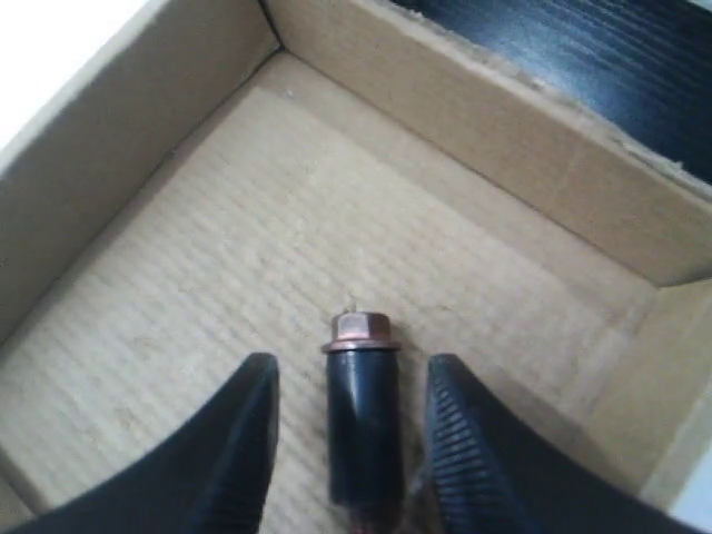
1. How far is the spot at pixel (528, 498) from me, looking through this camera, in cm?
6.7 centimetres
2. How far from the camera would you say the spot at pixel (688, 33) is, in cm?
16.8 centimetres
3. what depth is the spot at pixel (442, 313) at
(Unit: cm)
14.9 centimetres
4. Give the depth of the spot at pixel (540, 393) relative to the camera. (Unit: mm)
139 millimetres
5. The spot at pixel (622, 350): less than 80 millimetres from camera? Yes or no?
no
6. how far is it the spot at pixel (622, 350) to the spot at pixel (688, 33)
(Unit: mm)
102 millimetres
